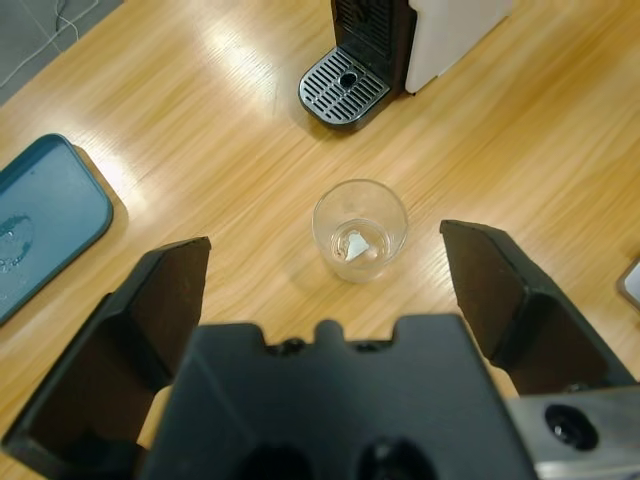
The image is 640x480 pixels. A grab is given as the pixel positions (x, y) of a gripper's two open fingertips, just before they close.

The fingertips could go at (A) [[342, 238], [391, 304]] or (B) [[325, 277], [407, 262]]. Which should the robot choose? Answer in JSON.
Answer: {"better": "B", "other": "finger_hits_object"}

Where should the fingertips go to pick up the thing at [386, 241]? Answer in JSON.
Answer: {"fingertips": [[307, 227], [415, 229]]}

